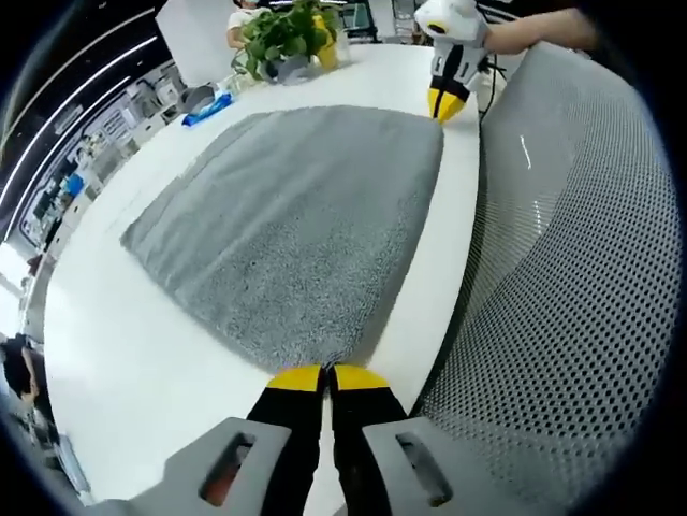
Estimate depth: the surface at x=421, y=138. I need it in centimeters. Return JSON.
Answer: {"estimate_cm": 23.2}
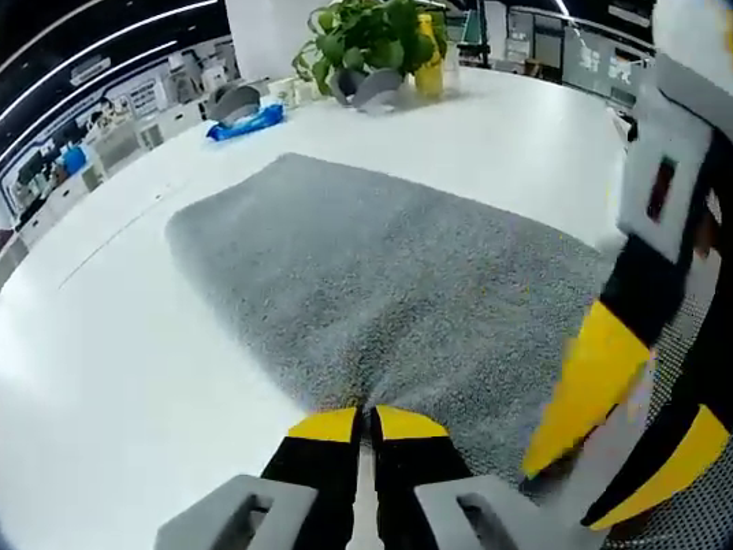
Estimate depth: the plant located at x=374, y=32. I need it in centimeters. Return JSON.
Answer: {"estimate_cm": 43.5}
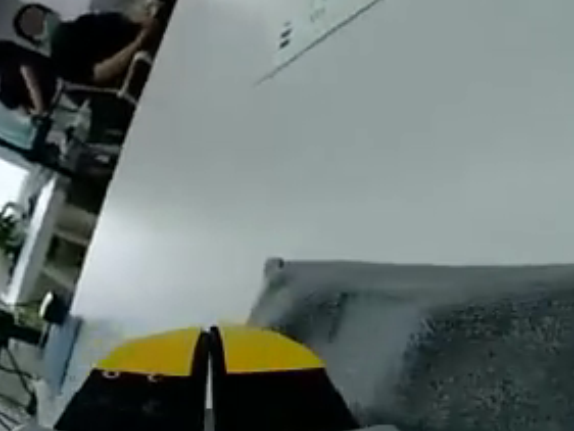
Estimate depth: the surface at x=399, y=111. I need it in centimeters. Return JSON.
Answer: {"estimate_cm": 20.0}
